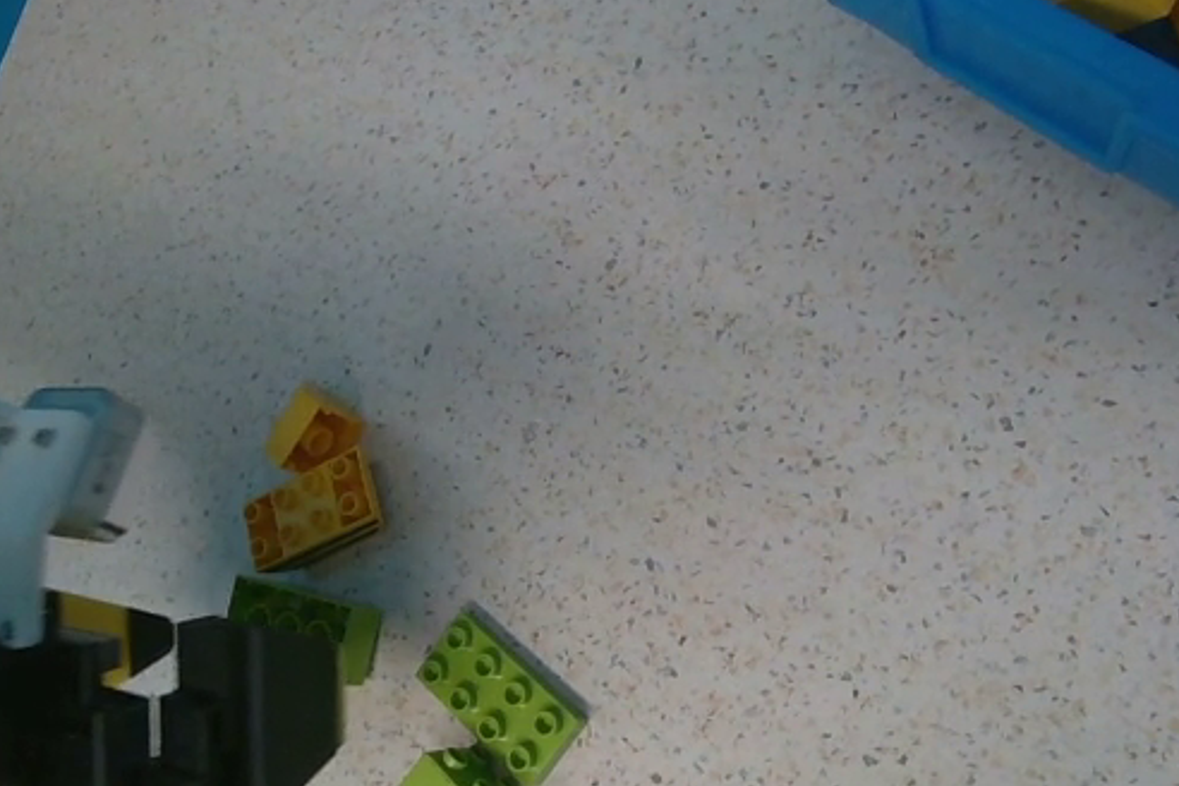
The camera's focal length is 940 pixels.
the on-screen vertical direction for getting the green brick at (521, 722) to the orange lego at (324, 511) is up
Left/right direction to push the green brick at (521, 722) to the orange lego at (324, 511): left.
In the image, the green brick at (521, 722) is, relative to the green lego at (260, 602), on the right.
The vertical direction in the picture that takes the green lego at (260, 602) to the green brick at (521, 722) is down.
